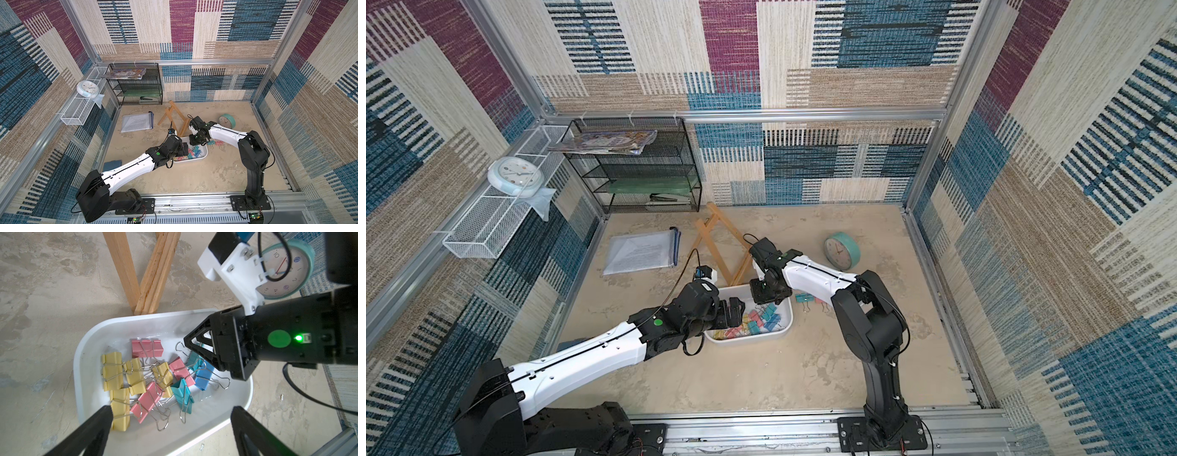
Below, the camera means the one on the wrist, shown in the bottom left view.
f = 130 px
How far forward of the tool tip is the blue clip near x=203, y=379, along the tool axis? Looks like 4.5 in.
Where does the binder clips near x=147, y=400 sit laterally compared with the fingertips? For the binder clips near x=147, y=400: 1.5 in to the left.
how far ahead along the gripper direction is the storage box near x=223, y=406 The storage box near x=223, y=406 is 3.1 in ahead.
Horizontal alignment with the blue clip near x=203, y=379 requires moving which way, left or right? Pretty sure it's right.
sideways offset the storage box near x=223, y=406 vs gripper Should be 3.3 in to the right.
